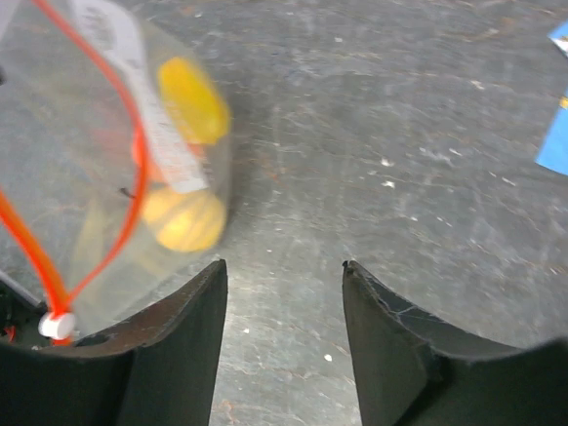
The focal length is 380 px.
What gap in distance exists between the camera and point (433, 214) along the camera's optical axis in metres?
0.41

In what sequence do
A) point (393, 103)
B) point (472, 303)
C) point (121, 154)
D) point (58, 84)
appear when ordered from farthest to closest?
point (58, 84) > point (121, 154) > point (393, 103) > point (472, 303)

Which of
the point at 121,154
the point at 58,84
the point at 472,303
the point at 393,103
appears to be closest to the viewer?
the point at 472,303

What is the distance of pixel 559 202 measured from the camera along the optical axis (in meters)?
0.38

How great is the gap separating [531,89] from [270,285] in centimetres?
35.1

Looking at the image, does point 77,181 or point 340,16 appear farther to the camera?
point 77,181

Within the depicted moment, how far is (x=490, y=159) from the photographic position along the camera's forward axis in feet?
1.31

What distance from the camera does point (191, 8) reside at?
504 millimetres

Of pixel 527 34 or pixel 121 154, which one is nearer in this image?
pixel 527 34

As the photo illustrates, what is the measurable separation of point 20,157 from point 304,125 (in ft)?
1.35

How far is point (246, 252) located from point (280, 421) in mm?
193

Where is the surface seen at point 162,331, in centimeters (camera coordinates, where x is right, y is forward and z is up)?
(-2.6, 8.0, -2.5)

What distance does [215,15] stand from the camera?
0.49 metres

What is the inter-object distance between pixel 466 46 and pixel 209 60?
0.30 m

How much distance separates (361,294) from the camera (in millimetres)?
111

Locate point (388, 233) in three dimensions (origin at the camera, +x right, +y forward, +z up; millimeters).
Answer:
(115, 414, -23)

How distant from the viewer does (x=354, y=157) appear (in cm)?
43.2

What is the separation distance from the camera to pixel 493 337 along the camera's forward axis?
378 millimetres

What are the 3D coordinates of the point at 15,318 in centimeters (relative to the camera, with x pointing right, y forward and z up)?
(-35.8, 50.2, -14.0)

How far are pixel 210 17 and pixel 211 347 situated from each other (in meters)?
0.48

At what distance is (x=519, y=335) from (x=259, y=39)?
1.456ft

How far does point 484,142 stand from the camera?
1.316 feet

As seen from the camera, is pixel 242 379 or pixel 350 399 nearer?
pixel 350 399
